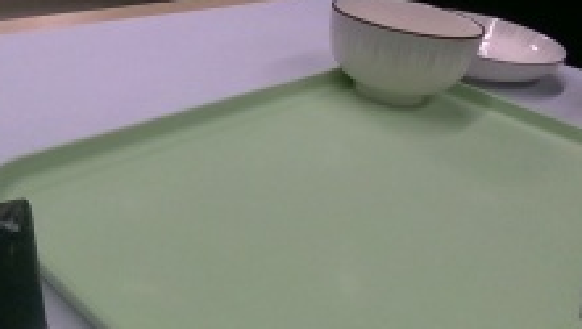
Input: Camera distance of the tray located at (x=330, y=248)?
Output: approx. 0.27 m
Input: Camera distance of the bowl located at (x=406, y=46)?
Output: approx. 0.40 m
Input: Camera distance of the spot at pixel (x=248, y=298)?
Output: approx. 0.23 m
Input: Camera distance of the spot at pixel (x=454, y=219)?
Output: approx. 0.31 m
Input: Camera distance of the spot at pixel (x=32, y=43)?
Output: approx. 0.46 m
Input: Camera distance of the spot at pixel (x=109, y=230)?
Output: approx. 0.26 m
